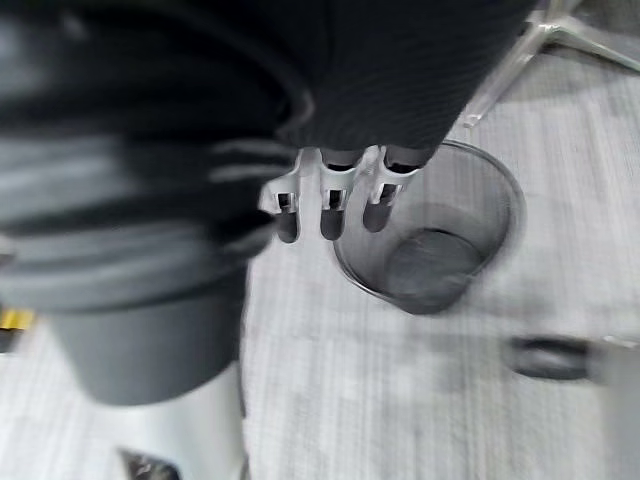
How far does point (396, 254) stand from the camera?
59.1 cm

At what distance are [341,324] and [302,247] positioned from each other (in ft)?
0.68

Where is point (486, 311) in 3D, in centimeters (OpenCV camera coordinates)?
(30.2, 10.0, 52.3)

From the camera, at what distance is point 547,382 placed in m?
0.46

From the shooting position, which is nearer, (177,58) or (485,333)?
(177,58)

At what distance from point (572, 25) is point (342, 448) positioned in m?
0.89

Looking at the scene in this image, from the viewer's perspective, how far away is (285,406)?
631 mm

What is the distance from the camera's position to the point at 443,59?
0.06 metres

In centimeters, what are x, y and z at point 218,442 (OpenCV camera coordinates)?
(-1.9, 3.9, 6.2)

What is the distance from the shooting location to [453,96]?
0.07 meters

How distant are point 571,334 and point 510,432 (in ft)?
0.59

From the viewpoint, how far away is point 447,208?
583mm

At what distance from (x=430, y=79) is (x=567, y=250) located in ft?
1.96

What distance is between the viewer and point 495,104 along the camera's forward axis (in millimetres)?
616

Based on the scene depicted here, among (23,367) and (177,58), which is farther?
(23,367)

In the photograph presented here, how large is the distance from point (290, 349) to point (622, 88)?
31.60 inches

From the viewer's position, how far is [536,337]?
0.48 meters

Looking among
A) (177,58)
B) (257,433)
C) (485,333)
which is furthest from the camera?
(257,433)

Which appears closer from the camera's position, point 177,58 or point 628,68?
point 177,58

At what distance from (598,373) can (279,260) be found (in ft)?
1.99

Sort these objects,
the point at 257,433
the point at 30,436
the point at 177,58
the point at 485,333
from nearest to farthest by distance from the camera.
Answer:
the point at 177,58
the point at 485,333
the point at 257,433
the point at 30,436

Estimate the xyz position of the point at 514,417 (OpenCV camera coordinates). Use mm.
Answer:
(314, 253, 467)

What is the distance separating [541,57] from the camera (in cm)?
60.0
